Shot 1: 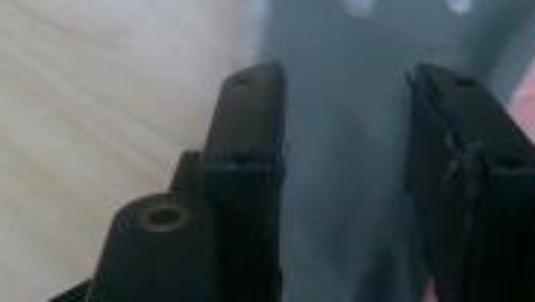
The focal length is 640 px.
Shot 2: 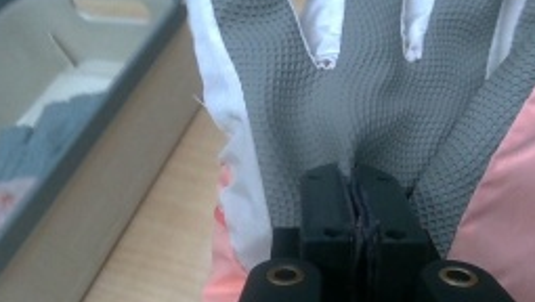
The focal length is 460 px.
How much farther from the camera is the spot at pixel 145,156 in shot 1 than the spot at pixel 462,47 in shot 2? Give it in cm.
4.2

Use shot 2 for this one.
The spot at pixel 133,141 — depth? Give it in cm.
31.8

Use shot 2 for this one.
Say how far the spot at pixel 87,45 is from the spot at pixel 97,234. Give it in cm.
22.4

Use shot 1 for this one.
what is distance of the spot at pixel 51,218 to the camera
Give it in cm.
16.1

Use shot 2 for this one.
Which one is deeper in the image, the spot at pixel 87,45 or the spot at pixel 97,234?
spot at pixel 87,45

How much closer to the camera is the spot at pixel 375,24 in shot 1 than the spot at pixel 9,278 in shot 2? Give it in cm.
10.0

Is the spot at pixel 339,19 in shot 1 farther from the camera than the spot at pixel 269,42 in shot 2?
yes

